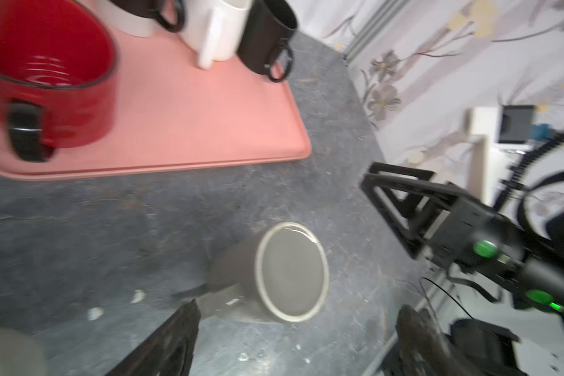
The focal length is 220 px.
**Report the horizontal and vertical correction that brings the gripper in line with the red mug at (49,52).**
left by 8.6 inches, up by 4.1 inches

**If the gripper moves 4 inches in the direction it points, is it still short of the red mug at (49,52), or not? Write 1 for yes and 0 for no.**
1

**how far to the white mug at (212,32) from gripper tips in each direction**
left by 4.2 inches, up by 5.3 inches, forward by 10.9 inches

**Is the pink tray at (197,118) within a radius of 20 inches around the gripper fingertips? Write 1 for yes and 0 for no.**
1

